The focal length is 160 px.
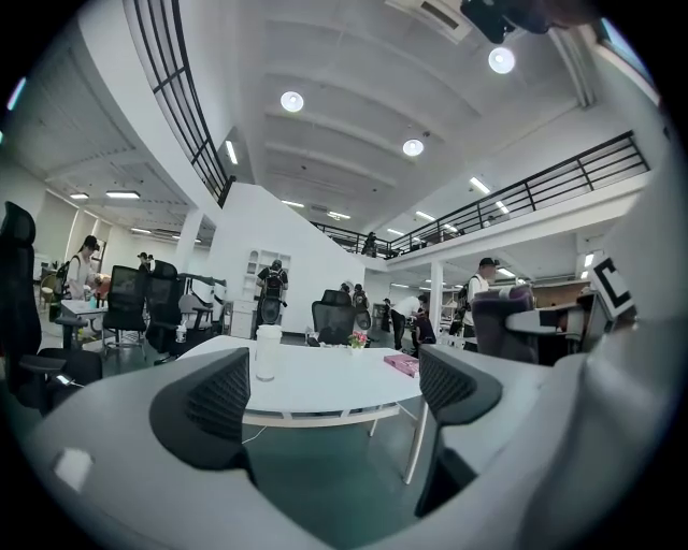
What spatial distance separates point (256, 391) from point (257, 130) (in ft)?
20.995

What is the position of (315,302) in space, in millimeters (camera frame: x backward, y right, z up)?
(-1722, -260, -332)

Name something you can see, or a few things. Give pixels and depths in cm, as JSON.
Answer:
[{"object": "container", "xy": [268, 351], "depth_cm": 49.1}]

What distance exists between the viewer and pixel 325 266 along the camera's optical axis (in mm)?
4078

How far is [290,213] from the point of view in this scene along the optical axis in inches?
154.27

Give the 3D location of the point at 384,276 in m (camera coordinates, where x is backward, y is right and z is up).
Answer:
(-7.828, 2.210, -0.239)

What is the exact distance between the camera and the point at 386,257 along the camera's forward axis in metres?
7.042

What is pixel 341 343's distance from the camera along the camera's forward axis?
5.283 feet

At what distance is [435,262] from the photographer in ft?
13.851

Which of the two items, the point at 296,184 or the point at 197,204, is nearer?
the point at 197,204

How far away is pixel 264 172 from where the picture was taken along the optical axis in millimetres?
5973

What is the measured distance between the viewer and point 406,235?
6010 millimetres

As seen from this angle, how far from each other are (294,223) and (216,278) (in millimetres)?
2240

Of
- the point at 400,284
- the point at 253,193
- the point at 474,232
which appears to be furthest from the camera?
the point at 400,284

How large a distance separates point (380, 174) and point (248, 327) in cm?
712.7

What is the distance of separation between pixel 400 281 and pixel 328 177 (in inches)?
236.78

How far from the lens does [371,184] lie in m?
6.744

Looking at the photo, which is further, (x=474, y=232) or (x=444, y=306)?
(x=444, y=306)
